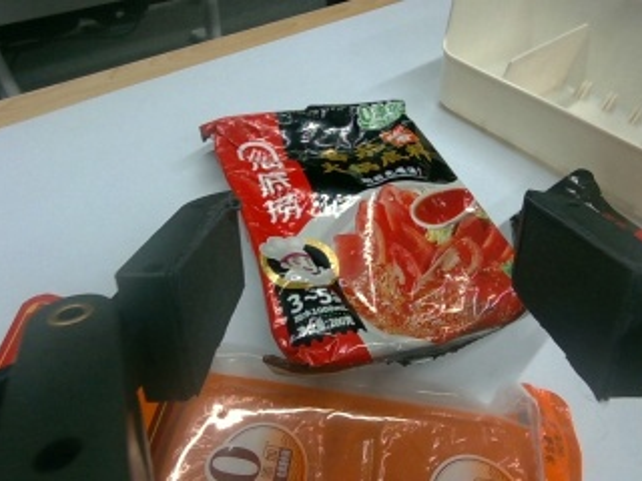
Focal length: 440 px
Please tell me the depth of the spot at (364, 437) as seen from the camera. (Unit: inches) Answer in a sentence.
I'd estimate 6.8 inches.

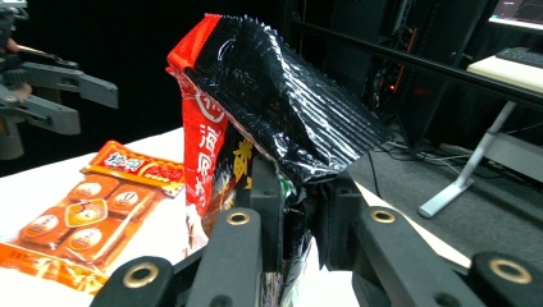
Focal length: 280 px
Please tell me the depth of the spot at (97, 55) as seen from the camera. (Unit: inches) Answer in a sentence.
I'd estimate 40.2 inches.

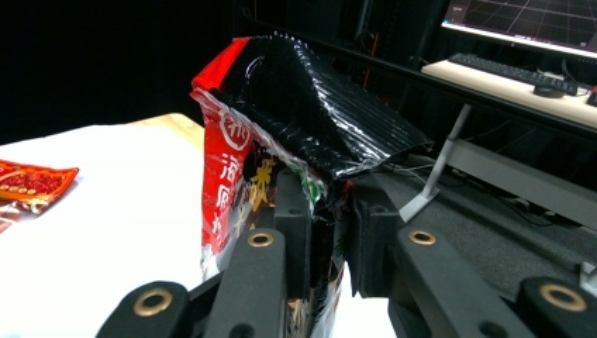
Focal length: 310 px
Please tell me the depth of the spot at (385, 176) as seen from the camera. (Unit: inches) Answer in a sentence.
I'd estimate 74.4 inches.

